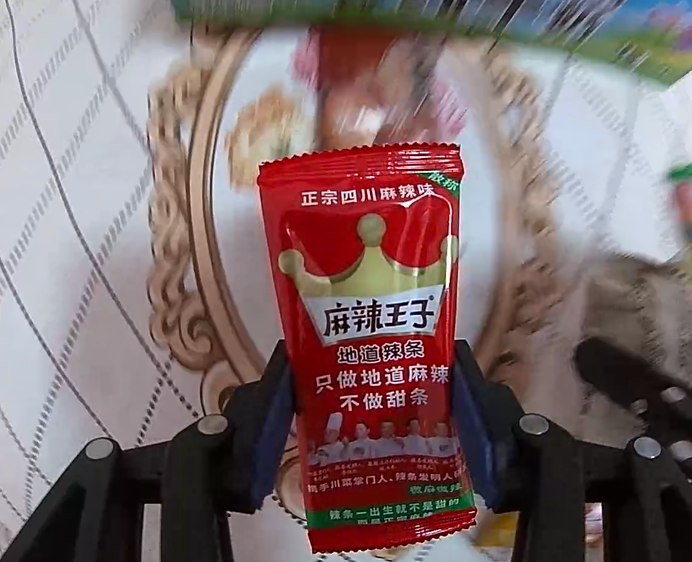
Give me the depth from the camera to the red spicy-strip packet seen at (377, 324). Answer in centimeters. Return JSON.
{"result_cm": 11.2}
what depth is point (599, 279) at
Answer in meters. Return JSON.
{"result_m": 0.183}
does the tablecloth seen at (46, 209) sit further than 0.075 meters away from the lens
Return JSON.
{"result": true}
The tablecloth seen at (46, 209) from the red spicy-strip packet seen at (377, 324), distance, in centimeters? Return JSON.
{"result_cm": 19.3}
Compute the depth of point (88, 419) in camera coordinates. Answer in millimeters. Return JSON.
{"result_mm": 172}
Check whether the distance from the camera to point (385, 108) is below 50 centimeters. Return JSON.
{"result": true}
